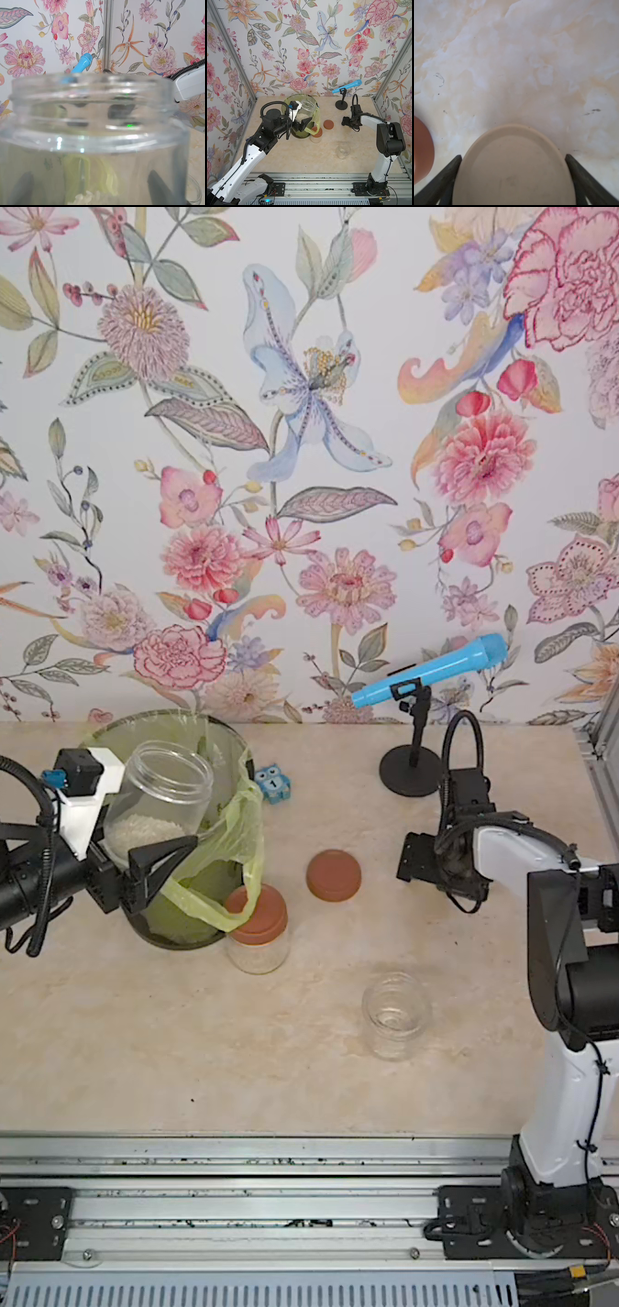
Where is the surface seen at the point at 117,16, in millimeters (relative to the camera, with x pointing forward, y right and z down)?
(764, 77, -429)

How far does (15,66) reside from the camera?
490mm

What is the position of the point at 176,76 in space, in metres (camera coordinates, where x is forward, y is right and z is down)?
(0.350, 0.176, -0.058)

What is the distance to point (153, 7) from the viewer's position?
25.74 inches

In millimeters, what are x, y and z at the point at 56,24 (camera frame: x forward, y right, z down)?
(569, -192, -297)

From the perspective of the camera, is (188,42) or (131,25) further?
(131,25)

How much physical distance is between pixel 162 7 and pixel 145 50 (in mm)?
178

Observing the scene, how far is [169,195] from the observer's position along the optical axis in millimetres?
79

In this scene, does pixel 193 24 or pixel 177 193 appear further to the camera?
pixel 193 24

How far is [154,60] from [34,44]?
0.56 meters

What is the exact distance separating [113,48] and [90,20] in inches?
8.22

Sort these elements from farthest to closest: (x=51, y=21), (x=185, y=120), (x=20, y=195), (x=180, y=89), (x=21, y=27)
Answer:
1. (x=185, y=120)
2. (x=51, y=21)
3. (x=21, y=27)
4. (x=180, y=89)
5. (x=20, y=195)

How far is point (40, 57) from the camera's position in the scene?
1.825 feet

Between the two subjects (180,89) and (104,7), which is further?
(104,7)

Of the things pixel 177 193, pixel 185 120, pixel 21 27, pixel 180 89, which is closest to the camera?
pixel 180 89

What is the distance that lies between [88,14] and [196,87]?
588 mm

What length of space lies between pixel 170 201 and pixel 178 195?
0.39m

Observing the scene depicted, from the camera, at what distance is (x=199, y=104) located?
696 millimetres

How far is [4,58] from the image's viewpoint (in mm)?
454

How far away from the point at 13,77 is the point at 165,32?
667 mm

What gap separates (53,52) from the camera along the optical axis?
0.60m

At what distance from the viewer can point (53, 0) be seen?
0.53 metres

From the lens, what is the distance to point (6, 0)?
1.348 ft
